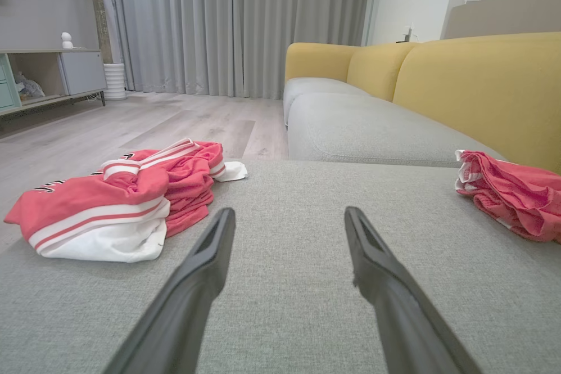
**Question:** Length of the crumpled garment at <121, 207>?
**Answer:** It's about 252mm long.

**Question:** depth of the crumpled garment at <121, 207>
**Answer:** That's 241mm.

